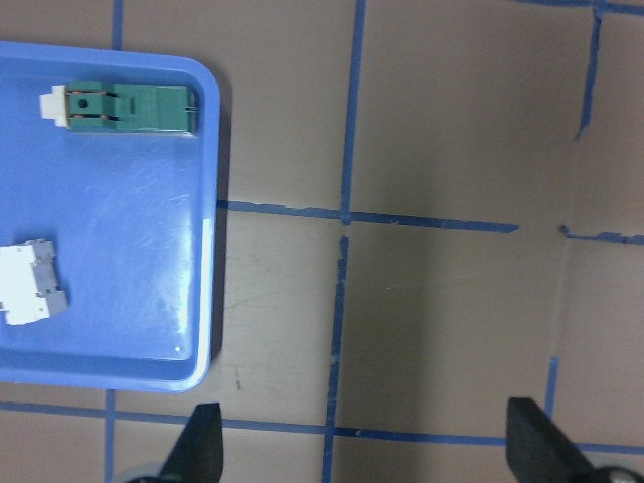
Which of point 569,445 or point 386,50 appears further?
point 386,50

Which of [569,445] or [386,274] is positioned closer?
[569,445]

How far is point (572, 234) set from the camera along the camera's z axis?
49.8 cm

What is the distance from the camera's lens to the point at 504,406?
51.6 cm

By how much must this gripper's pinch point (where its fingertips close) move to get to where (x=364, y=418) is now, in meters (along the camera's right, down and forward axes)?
(0.032, 0.135, 0.354)

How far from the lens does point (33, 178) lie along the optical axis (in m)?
0.477

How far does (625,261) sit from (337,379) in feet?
1.104

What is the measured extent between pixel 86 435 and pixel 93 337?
111 millimetres

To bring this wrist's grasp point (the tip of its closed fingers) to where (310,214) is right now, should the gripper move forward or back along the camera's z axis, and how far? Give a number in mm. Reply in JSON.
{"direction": "forward", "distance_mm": 329}

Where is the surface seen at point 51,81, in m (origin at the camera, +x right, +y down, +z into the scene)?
(-0.273, -0.163, 0.466)

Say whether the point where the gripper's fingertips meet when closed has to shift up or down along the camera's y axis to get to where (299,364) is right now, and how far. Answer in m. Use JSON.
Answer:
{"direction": "down", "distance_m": 0.074}

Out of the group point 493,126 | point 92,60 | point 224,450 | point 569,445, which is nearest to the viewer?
point 569,445

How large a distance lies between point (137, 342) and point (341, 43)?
37.8 centimetres

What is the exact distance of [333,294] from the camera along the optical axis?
0.499 m

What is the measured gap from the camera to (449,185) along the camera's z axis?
489 mm

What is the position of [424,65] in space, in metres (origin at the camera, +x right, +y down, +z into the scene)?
(0.101, -0.181, 0.476)

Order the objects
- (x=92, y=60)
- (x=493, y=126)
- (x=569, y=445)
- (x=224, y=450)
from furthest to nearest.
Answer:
(x=224, y=450) → (x=493, y=126) → (x=92, y=60) → (x=569, y=445)

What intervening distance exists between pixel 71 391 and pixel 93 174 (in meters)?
0.236

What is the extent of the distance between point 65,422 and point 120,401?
6.5cm

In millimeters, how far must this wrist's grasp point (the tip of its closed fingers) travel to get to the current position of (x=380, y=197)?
348

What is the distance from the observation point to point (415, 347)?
0.507 m

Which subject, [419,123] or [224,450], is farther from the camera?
[224,450]

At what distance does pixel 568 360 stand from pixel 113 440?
50.7cm

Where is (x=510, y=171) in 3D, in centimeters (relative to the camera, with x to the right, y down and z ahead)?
(19.5, -7.5, 48.9)

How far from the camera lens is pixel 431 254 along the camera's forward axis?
496mm

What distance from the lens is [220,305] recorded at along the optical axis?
49.7 centimetres

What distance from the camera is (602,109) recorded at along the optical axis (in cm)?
48.5
